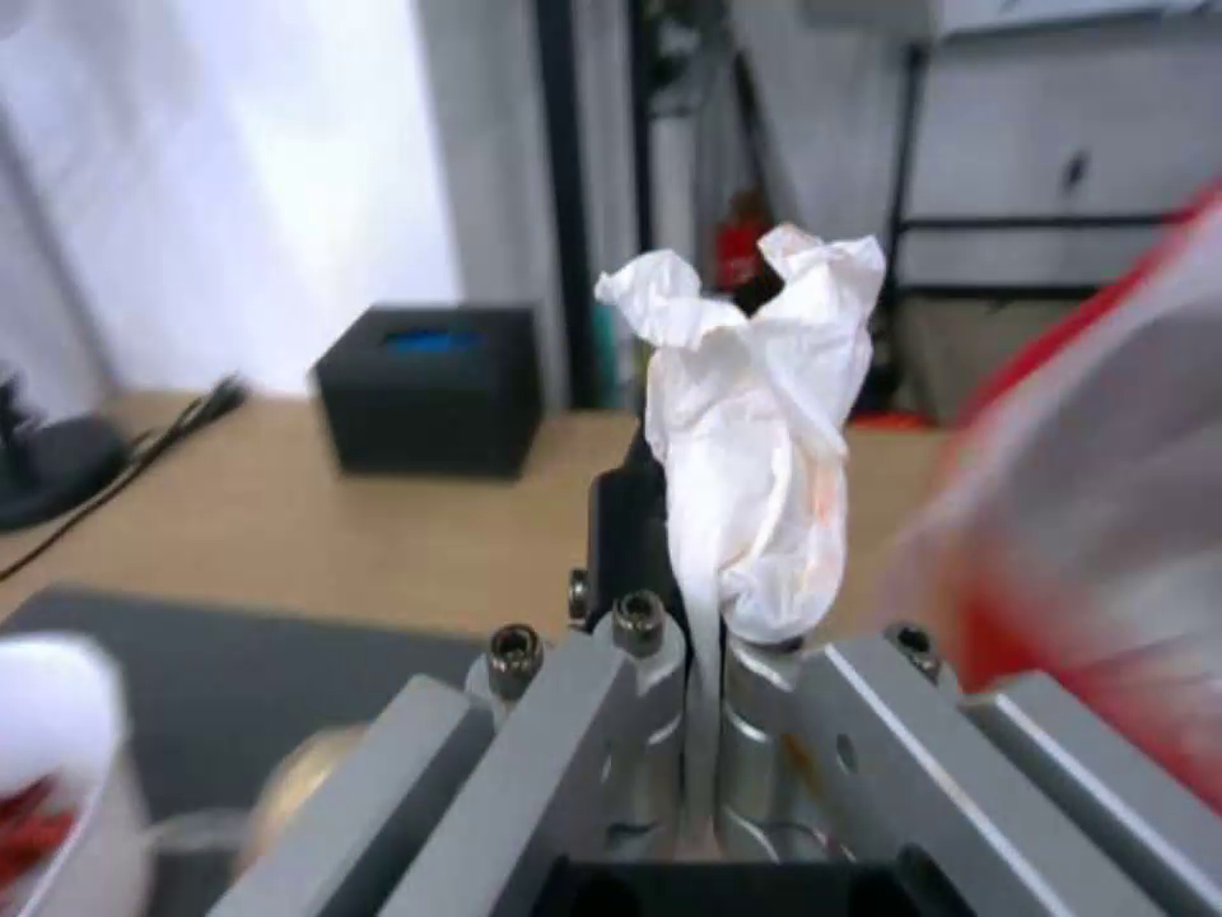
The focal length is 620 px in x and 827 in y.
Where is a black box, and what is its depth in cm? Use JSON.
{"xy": [430, 389], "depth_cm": 58.7}
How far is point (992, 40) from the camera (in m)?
2.582
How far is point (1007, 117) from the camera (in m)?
2.692
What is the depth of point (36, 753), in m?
0.378
